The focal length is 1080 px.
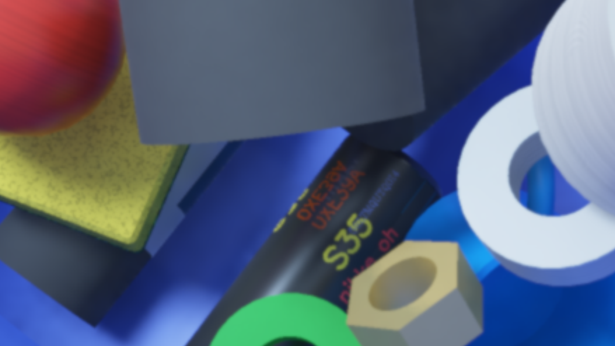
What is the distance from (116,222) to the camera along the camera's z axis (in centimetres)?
43.4

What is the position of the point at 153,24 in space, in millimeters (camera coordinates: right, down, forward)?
(-46, -44, 331)

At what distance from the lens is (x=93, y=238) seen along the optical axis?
18.30 inches

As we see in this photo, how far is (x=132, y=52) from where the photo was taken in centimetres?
34.6

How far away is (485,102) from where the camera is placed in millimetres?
504

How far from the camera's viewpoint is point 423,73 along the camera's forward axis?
0.408m

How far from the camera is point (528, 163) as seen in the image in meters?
0.361

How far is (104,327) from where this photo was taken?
505 mm

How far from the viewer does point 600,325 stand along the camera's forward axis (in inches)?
15.93

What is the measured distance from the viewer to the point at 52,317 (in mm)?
514
